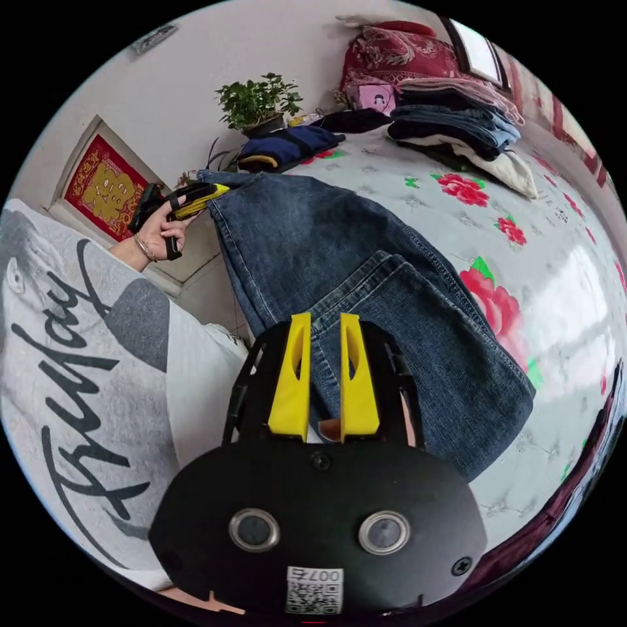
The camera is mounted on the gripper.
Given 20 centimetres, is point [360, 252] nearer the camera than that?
no
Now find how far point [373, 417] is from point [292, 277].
Approximately 29.0 centimetres.
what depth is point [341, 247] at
About 31.7 centimetres from the camera.
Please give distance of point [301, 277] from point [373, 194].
31.9 centimetres or so.
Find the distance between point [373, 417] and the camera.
6.1 centimetres or so.
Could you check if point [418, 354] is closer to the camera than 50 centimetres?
yes
